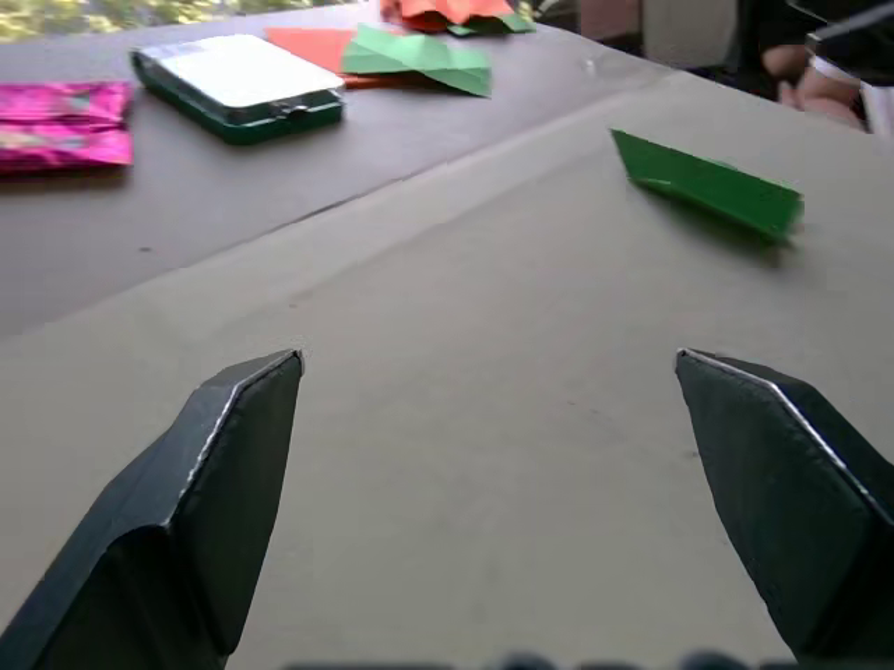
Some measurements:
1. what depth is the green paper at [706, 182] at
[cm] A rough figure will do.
~36 centimetres.
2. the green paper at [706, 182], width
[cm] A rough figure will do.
~3 centimetres.
